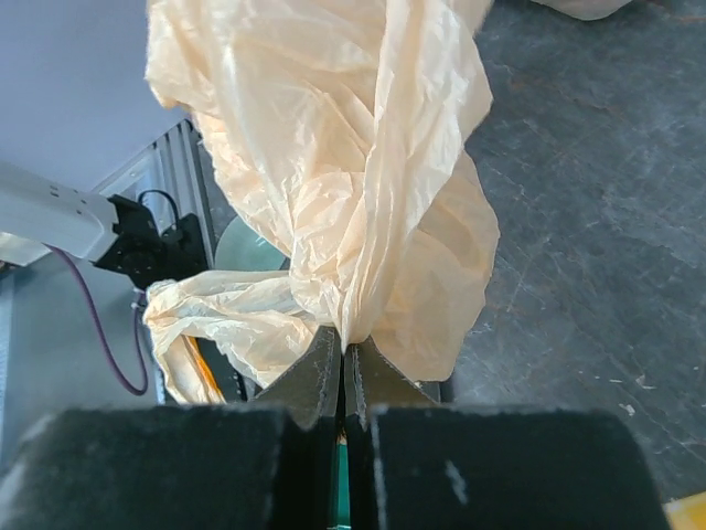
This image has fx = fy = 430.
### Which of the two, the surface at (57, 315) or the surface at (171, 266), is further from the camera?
the surface at (57, 315)

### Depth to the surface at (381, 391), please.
0.08 meters

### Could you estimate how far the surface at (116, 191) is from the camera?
0.78 meters

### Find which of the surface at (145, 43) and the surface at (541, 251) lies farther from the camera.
the surface at (145, 43)

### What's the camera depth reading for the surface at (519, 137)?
0.46 meters

